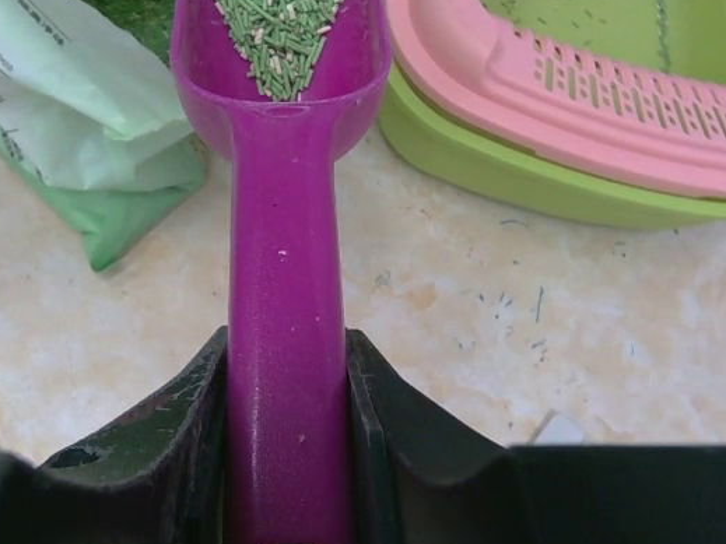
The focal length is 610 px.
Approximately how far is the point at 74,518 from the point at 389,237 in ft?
1.104

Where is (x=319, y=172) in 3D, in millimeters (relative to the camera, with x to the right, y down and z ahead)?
(-10, -21, 130)

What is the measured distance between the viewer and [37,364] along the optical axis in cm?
29.7

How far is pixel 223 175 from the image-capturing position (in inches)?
14.10

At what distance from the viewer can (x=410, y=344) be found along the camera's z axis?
0.356 meters

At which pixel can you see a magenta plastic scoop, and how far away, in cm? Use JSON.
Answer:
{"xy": [283, 253], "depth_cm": 11.9}

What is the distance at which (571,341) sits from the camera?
0.386m

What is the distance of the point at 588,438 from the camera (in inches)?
14.49

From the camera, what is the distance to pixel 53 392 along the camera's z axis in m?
0.295

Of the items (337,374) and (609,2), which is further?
(609,2)

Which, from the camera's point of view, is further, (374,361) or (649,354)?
(649,354)

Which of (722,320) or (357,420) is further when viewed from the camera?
(722,320)

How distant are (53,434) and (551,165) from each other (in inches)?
11.31

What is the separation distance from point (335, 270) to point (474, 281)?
0.270 metres

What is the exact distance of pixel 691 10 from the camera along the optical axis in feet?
1.621

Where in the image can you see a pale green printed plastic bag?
(55, 84)

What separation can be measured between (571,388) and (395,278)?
0.125 metres

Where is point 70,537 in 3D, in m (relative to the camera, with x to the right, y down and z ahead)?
(-0.021, 0.019, 0.042)

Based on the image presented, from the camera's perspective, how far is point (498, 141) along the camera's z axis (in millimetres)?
316
